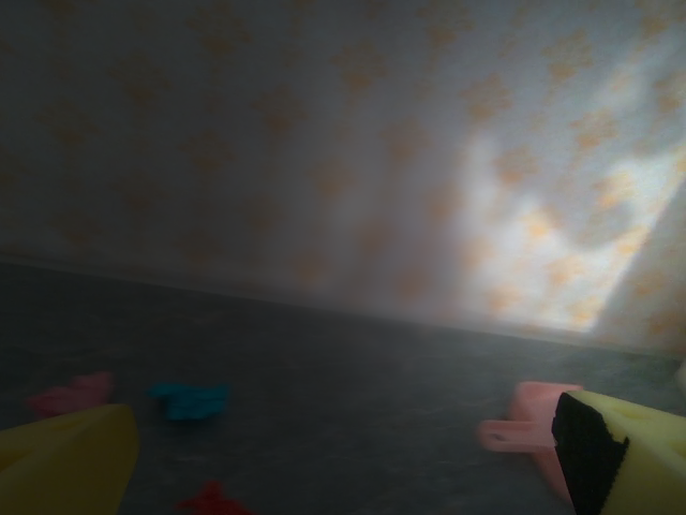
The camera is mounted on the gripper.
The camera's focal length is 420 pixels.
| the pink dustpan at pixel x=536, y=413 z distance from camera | 44 centimeters. |
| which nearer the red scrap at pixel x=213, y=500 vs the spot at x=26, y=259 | The red scrap at pixel x=213, y=500. |
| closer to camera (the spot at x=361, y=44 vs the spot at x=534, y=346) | The spot at x=361, y=44. |
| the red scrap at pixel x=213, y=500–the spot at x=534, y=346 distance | 47 centimeters. |
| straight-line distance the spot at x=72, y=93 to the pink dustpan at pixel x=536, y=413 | 58 centimeters. |
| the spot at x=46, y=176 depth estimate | 47 centimeters. |
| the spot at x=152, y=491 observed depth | 31 centimeters. |
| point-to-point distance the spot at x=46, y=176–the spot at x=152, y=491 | 36 centimeters. |
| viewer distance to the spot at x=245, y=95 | 44 centimeters. |
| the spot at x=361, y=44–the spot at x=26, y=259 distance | 45 centimeters. |
